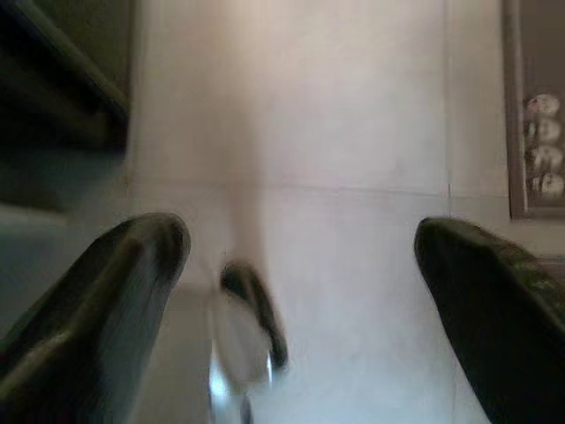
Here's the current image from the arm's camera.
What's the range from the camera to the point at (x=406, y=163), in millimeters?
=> 635 mm
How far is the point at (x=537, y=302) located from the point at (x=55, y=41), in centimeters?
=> 50.9 cm
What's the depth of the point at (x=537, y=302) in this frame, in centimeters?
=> 6.1 cm
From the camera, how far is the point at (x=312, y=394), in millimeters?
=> 601 mm
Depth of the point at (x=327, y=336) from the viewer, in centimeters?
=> 61.1 cm
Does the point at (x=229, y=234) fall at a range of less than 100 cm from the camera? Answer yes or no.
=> yes
